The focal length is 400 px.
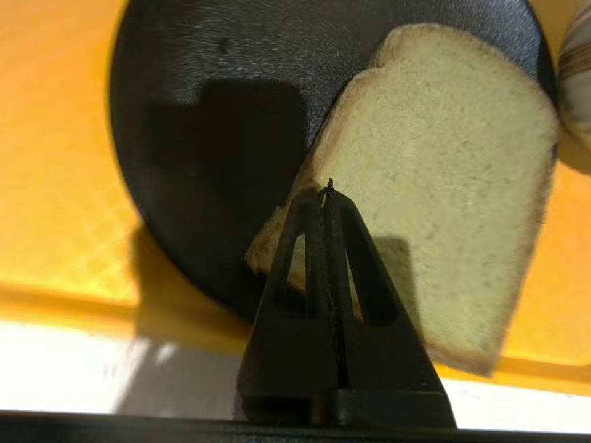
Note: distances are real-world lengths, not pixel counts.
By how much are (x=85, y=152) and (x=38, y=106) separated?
2.8 centimetres

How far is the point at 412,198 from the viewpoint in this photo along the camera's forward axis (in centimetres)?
16.0

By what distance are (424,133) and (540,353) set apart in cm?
14.0

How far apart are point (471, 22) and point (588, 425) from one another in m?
0.224

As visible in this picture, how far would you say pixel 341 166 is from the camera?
0.156 m

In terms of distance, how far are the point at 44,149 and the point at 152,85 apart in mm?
55

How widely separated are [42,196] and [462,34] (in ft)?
0.648

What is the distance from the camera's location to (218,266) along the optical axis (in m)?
0.167

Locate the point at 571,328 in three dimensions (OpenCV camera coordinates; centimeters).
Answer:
(15.1, 5.9, 22.1)

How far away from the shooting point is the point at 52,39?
6.61 inches

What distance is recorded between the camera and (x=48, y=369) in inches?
6.64

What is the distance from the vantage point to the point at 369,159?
159 millimetres

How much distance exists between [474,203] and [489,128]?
0.035 meters

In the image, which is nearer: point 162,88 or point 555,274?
point 162,88

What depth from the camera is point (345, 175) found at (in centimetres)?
15.6

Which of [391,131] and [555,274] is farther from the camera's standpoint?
[555,274]

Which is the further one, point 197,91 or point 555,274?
point 555,274

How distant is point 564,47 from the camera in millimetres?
188

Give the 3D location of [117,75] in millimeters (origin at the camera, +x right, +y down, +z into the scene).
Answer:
(-71, -58, 157)

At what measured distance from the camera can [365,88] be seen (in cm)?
17.0

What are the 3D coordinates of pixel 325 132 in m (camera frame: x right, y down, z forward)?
(0.013, -0.036, 0.164)
